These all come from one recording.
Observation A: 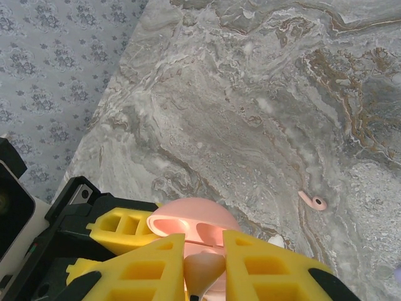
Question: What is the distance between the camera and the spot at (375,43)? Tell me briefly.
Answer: The camera is 279 mm from the spot at (375,43).

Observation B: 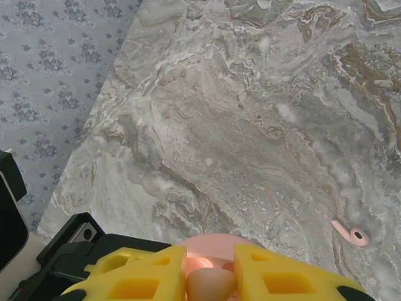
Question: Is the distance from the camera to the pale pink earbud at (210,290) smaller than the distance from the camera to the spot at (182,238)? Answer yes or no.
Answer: yes

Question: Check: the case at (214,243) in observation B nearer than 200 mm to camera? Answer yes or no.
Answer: yes

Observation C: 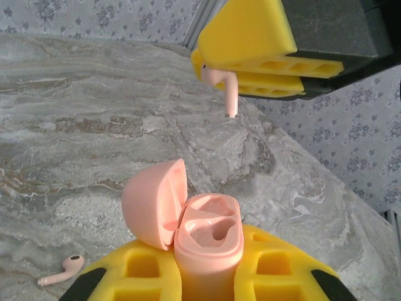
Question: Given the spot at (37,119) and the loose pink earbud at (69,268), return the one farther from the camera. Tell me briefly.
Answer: It would be the spot at (37,119).

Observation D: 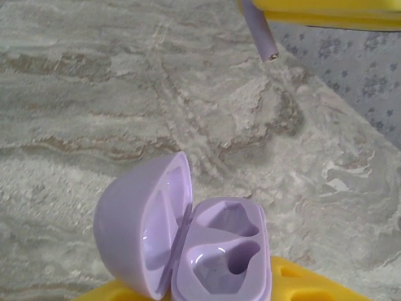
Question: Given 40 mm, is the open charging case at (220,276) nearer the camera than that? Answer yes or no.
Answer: no

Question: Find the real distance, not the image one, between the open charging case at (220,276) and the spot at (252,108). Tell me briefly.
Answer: Best guess: 362 mm.

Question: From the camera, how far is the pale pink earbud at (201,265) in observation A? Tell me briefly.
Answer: Its depth is about 92 mm.

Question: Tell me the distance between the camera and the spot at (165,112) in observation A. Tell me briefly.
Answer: Maybe 454 mm.

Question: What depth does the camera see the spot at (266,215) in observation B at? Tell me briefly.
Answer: Close to 292 mm.

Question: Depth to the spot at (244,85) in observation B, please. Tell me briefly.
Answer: That's 366 mm.

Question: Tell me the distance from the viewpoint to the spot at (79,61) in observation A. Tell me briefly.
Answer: It's 605 mm away.

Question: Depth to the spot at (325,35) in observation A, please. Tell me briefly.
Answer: Estimated at 317 mm.

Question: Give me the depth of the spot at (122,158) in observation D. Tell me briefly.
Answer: Around 277 mm.

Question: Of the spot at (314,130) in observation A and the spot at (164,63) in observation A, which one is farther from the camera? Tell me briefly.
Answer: The spot at (164,63) in observation A is farther.

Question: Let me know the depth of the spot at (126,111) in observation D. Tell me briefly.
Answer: It's 315 mm away.

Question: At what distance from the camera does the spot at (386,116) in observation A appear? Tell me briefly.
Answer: That's 252 mm.

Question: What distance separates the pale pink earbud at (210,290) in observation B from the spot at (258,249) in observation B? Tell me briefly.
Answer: Close to 21 mm.

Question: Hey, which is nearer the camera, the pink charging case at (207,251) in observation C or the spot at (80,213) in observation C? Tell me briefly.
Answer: The pink charging case at (207,251) in observation C.

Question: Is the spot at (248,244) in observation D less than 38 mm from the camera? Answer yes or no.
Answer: no

